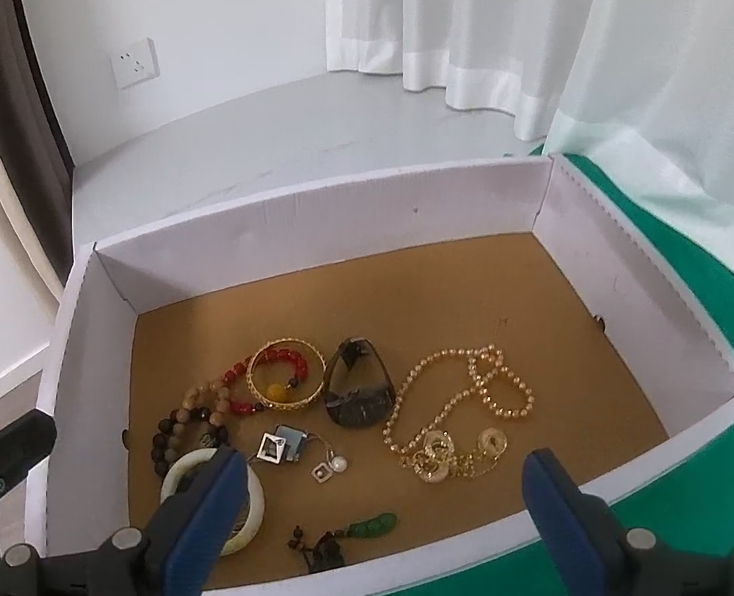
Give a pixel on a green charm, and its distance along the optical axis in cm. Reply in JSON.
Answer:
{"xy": [373, 527], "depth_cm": 24.1}

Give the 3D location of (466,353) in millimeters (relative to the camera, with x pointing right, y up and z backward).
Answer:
(80, -44, -331)

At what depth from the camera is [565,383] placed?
1.015ft

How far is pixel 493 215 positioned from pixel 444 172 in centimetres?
8.1

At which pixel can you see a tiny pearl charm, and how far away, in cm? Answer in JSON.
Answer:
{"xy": [336, 465], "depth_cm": 26.8}

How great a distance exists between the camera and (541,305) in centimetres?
36.8

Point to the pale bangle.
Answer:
(255, 505)

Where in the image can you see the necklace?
(436,420)

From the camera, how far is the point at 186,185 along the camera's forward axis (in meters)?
0.58

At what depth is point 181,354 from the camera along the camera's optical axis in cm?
34.5

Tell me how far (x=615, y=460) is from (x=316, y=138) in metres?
0.62

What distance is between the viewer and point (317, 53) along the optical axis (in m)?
0.86

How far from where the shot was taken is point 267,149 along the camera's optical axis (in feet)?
2.10

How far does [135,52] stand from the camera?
0.64 metres

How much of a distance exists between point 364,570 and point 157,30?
0.91m

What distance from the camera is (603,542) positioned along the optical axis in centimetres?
6.3

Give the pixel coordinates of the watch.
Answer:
(359, 383)

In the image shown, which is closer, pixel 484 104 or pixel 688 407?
pixel 688 407

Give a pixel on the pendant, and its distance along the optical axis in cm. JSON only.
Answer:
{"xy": [280, 448], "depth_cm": 27.4}

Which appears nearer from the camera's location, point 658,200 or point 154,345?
point 154,345

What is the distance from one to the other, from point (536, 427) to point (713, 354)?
0.15 m

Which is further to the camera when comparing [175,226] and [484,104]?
[484,104]

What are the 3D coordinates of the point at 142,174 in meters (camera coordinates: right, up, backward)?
(-0.389, 0.220, -0.636)
